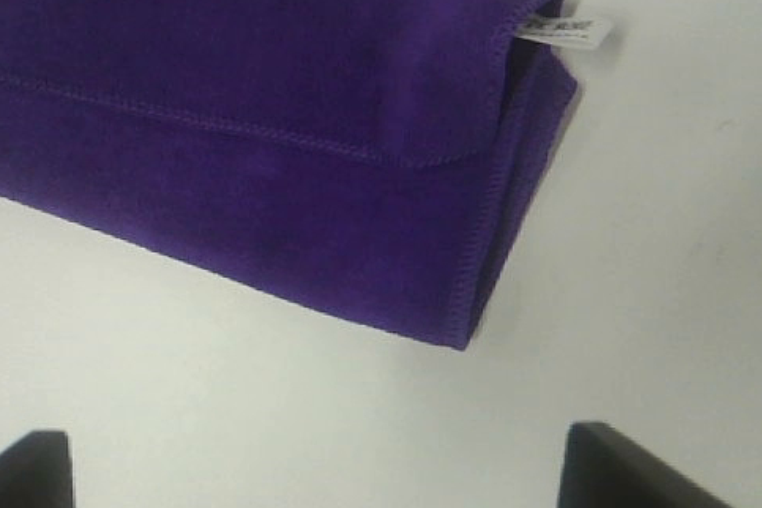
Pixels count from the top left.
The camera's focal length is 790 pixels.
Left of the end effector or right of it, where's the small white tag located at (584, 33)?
right
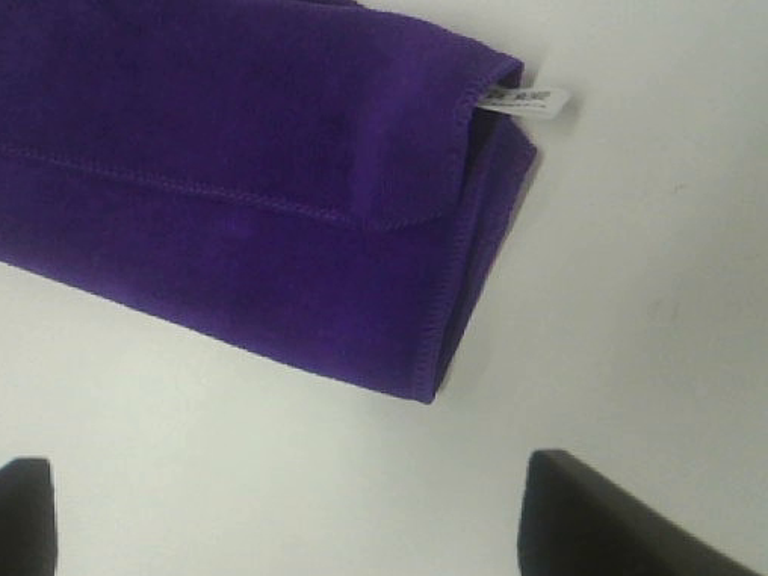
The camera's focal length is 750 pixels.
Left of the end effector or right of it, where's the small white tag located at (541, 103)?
right
